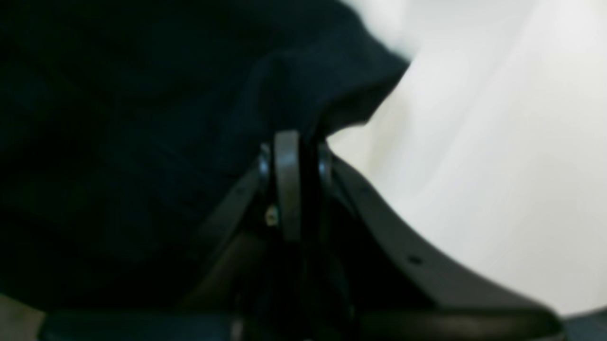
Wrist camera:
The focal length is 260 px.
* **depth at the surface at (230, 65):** 15.0 cm
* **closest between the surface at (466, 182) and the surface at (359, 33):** the surface at (359, 33)
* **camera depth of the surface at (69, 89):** 13.1 cm
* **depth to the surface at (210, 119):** 15.0 cm
